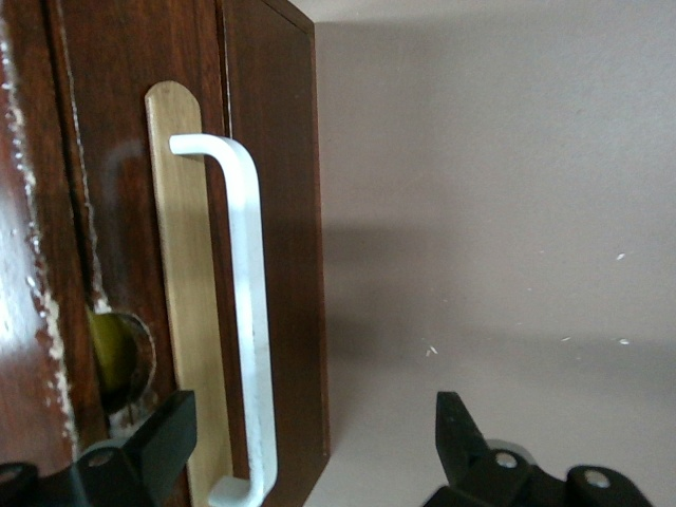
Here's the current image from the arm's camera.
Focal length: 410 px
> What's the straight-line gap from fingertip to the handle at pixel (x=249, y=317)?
approximately 47 mm
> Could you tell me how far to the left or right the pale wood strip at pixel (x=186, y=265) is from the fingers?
55 mm left
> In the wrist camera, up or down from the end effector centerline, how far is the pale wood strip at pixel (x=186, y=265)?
58 mm up
